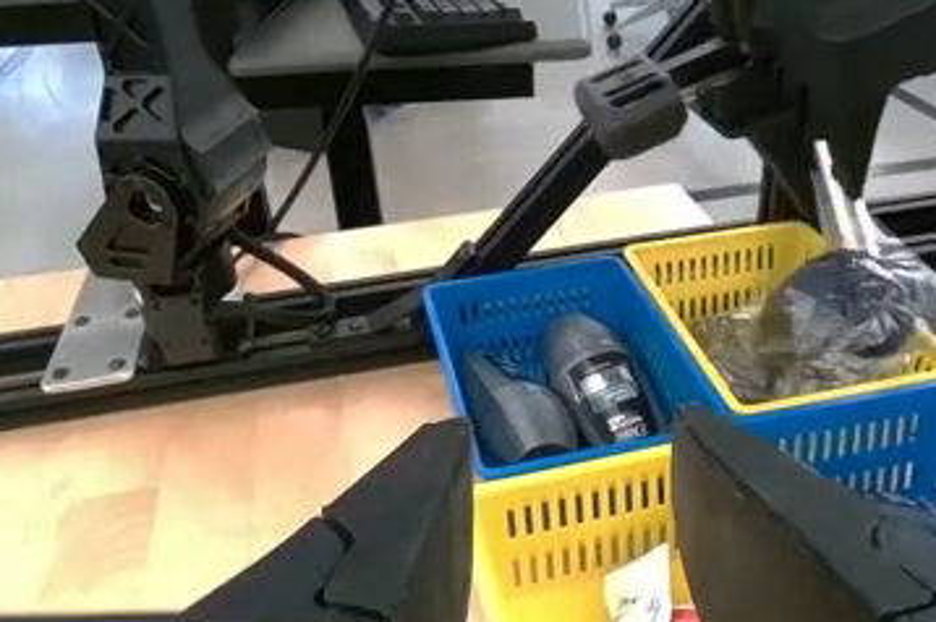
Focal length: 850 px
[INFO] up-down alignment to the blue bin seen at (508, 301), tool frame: 4 inches down
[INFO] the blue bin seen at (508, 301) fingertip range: 14 inches
